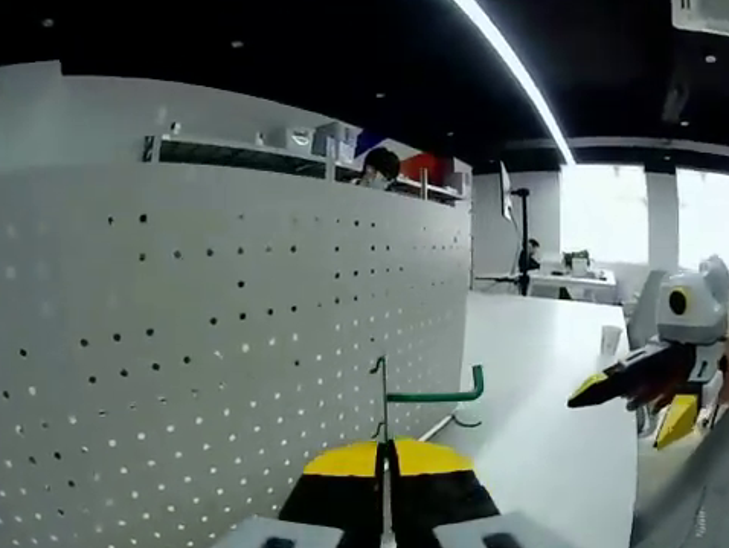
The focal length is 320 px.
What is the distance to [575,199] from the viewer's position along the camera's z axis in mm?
4537

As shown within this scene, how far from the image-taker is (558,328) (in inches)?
43.24

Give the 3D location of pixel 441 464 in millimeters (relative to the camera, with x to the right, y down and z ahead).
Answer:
(21, 54, 78)

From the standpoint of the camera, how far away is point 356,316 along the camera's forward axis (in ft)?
1.109

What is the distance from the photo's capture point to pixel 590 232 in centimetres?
437.4

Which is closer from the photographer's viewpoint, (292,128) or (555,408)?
(555,408)

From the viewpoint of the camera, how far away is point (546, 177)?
4835mm

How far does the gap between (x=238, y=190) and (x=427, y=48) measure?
9.971 ft

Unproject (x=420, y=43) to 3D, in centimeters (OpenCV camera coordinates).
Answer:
(46.9, -209.5, 235.1)

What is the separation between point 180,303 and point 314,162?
2729mm

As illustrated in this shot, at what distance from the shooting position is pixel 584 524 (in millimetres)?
224

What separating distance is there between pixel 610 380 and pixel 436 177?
4.738m

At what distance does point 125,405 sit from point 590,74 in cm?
408.4

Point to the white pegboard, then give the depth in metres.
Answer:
[195, 359], 0.213 metres

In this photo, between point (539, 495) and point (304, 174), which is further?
point (304, 174)

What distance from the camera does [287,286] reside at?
273 mm

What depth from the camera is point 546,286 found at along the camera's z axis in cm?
337.6

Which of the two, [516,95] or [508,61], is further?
[516,95]

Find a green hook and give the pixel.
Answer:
(432, 397)
